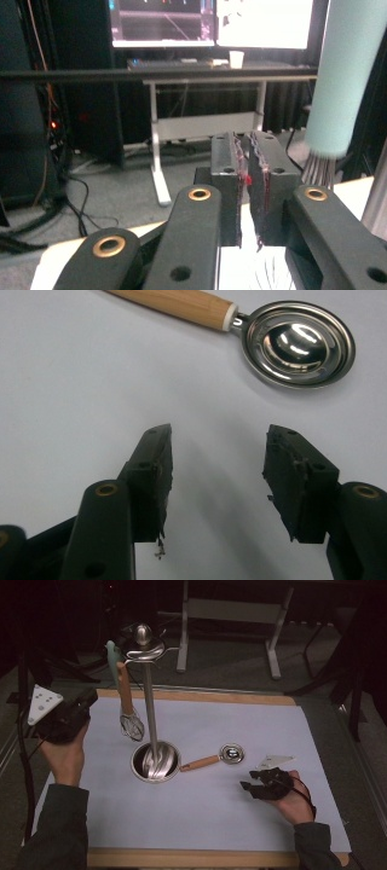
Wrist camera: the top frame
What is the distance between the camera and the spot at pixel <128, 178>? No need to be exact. 181 cm
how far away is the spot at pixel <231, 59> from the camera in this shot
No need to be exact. 131 cm
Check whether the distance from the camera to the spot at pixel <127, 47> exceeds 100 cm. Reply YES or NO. YES
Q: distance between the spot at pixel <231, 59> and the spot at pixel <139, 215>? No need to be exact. 96 cm
